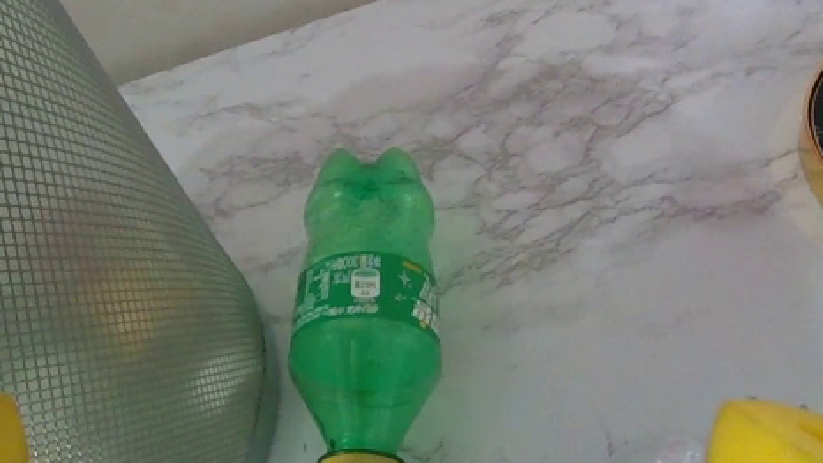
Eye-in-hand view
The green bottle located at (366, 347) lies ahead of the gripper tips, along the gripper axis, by 13.7 centimetres.
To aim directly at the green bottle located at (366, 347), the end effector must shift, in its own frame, down.
